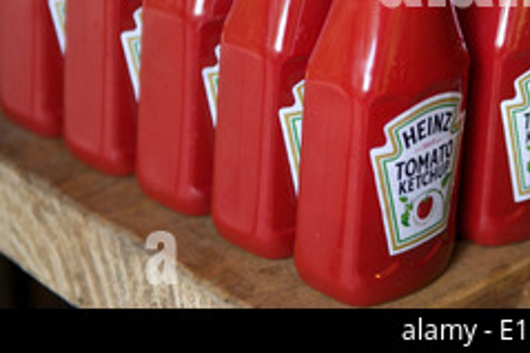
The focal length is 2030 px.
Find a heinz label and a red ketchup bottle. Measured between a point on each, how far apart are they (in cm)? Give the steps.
Heinz label: at (418, 172), depth ≈ 83.3 cm
Red ketchup bottle: at (384, 76), depth ≈ 80.6 cm
Gap across the image ≈ 4.2 cm
Depth gap = 83.3 − 80.6 = 2.7 cm
Total distance = √(gap across the image² + depth gap²) = √(4.2² + 2.7²) = 5.0 cm
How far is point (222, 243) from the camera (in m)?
0.887
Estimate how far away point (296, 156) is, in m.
0.855
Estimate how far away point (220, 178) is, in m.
0.874
